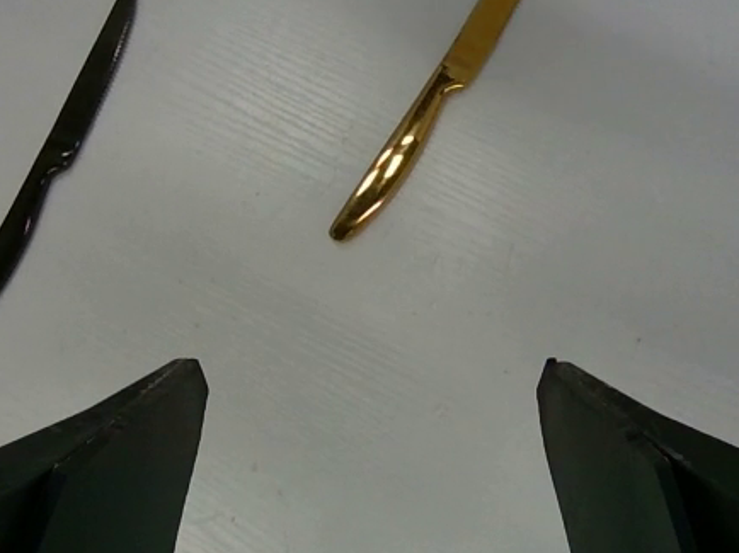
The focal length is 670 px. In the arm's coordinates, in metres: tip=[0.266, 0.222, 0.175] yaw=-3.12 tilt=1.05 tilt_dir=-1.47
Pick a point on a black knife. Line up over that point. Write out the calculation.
Black knife: at (60, 148)
Spot straight below the gripper: (424, 393)
Offset right in the picture ≈ -0.196 m
Offset up in the picture ≈ 0.133 m
Picture right, in the arm's axes = (cos(yaw), sin(yaw)) = (cos(-3.12), sin(-3.12)) = (-1.000, -0.022)
Picture up, in the arm's axes = (-sin(yaw), cos(yaw)) = (0.022, -1.000)
Move = offset right · picture right + offset up · picture up = -0.196 · (-1.000, -0.022) + 0.133 · (0.022, -1.000) = (0.199, -0.129) m
Target = tip + move = (0.266, 0.222) + (0.199, -0.129) = (0.465, 0.093) m
Distance to move = √(0.199² + (-0.129)²) = 0.237 m
Lined up before moving (within 0.02 m)? 0.237 ≥ 0.02, so no
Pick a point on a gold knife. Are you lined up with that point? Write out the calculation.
Gold knife: at (481, 33)
Spot straight below the gripper: (424, 393)
Offset right in the picture ≈ 0.033 m
Offset up in the picture ≈ 0.182 m
Picture right, in the arm's axes = (cos(yaw), sin(yaw)) = (cos(-3.12), sin(-3.12)) = (-1.000, -0.022)
Picture up, in the arm's axes = (-sin(yaw), cos(yaw)) = (0.022, -1.000)
Move = offset right · picture right + offset up · picture up = 0.033 · (-1.000, -0.022) + 0.182 · (0.022, -1.000) = (-0.029, -0.183) m
Target = tip + move = (0.266, 0.222) + (-0.029, -0.183) = (0.237, 0.039) m
Distance to move = √((-0.029)² + (-0.183)²) = 0.185 m
Lined up (within 0.02 m)? 0.185 ≥ 0.02, so no
